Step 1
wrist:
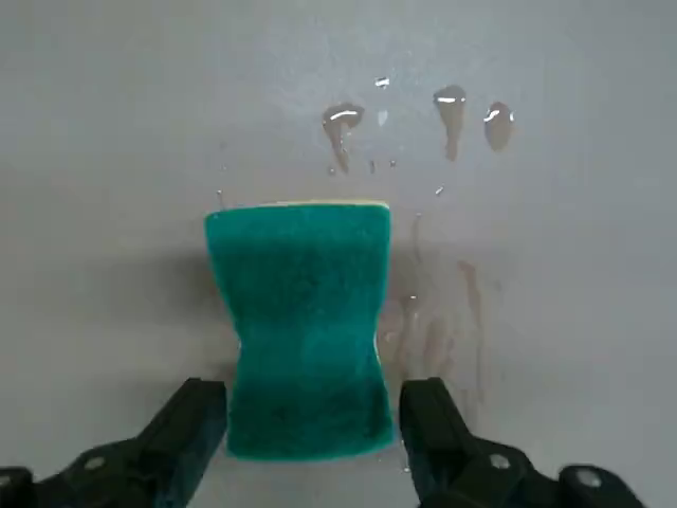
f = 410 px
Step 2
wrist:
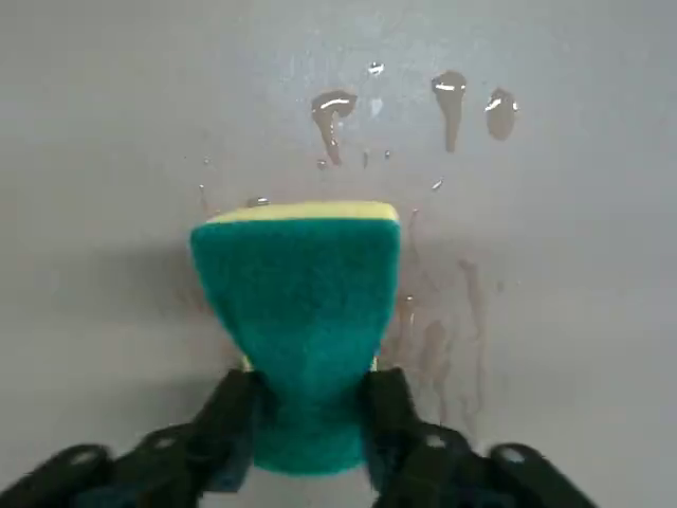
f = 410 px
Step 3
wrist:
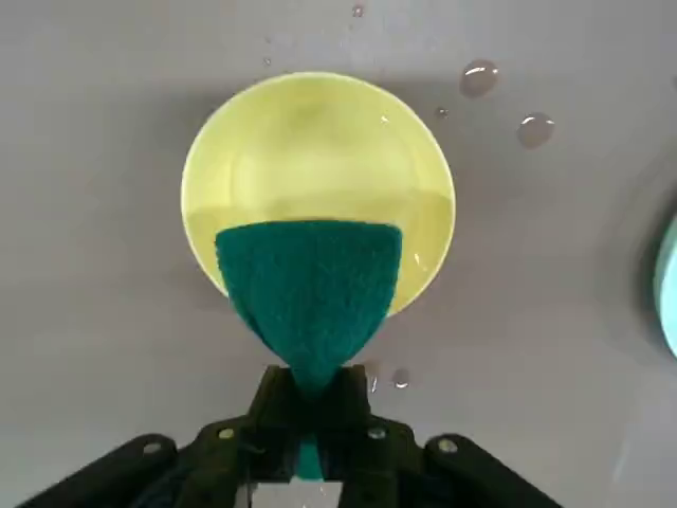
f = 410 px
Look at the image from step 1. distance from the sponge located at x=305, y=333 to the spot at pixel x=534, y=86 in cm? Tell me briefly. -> Best guess: 13.6 centimetres.
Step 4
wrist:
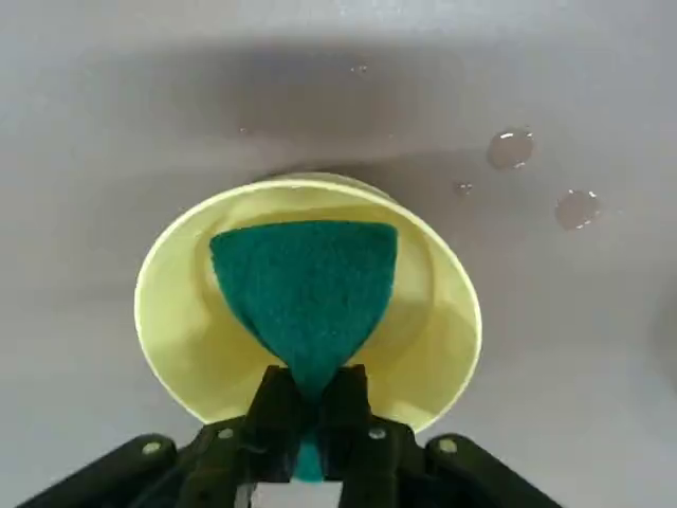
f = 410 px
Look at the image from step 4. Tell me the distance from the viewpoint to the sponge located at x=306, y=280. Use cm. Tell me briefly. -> Around 13.1 centimetres.
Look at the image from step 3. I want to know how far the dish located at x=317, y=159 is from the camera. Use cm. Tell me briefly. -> Maybe 20.8 centimetres.
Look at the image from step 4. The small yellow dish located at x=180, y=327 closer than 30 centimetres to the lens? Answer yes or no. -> Yes.
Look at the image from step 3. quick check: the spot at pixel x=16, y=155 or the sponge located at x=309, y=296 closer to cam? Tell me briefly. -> The sponge located at x=309, y=296, I think.
